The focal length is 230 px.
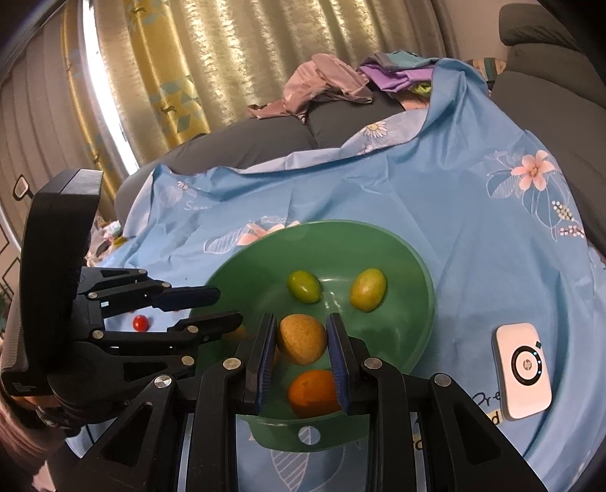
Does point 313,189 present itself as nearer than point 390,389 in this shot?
No

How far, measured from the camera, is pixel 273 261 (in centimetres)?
26.8

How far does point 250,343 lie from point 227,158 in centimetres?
62.8

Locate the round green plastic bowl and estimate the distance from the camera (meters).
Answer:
(424, 288), 0.150 meters

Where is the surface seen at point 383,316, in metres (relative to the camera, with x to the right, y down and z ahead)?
(0.081, 0.057, 0.218)

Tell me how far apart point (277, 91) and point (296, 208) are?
30.11 inches

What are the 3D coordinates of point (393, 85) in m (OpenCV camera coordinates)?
(0.236, -0.447, 0.442)

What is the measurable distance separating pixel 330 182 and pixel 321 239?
28.8 centimetres

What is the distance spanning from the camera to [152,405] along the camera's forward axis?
2.01 inches

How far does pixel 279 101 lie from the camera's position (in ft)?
2.080

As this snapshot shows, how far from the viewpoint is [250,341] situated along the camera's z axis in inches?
3.68

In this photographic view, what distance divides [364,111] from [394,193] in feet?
0.975

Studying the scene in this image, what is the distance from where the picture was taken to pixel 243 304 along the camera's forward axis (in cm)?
25.4

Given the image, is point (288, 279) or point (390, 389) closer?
point (390, 389)

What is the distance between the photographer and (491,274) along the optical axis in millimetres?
220

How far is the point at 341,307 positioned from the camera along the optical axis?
248 mm

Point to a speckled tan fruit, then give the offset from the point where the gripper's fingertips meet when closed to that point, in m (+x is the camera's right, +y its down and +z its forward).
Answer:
[301,343], offset (-0.001, 0.003, -0.025)

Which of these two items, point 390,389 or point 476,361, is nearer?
point 390,389

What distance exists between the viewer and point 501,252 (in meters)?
0.238
